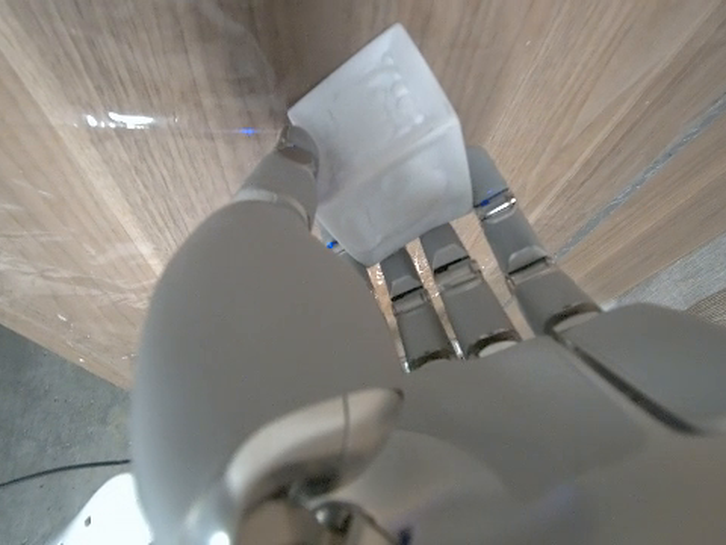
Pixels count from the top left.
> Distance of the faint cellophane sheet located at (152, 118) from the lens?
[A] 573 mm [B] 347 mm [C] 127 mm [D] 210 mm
C
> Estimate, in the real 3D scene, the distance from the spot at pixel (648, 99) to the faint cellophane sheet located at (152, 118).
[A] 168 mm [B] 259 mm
B
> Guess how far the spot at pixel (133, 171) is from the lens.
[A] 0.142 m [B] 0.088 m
A
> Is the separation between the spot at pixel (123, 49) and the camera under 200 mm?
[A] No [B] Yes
B
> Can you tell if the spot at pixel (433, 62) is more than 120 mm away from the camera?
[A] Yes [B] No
A
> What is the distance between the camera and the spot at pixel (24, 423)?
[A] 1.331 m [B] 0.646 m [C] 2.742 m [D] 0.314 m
B
